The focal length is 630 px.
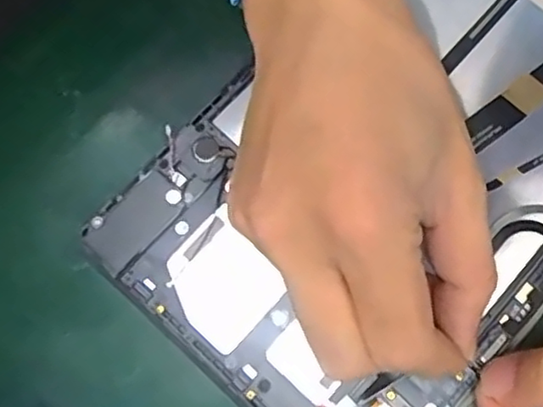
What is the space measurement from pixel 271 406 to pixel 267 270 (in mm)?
49

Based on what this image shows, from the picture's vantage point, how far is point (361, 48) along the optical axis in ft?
0.601

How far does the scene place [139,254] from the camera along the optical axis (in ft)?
0.843

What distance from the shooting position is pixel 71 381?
0.282 m

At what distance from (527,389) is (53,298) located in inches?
7.79

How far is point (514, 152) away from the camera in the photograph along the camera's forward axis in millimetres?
236

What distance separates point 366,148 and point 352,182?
0.010 m

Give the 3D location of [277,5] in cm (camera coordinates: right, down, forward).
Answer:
(0.3, -6.6, 21.1)

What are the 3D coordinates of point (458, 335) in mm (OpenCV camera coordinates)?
(62, 44, 204)

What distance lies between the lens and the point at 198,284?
0.248 m

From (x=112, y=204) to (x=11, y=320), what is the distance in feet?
0.246

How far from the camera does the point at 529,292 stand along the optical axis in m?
0.224

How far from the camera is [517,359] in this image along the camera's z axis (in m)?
0.211

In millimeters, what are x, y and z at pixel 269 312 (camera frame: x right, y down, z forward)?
(1, 40, 244)

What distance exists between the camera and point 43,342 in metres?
0.290

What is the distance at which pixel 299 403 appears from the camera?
236 millimetres

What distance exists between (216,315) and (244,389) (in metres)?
0.029
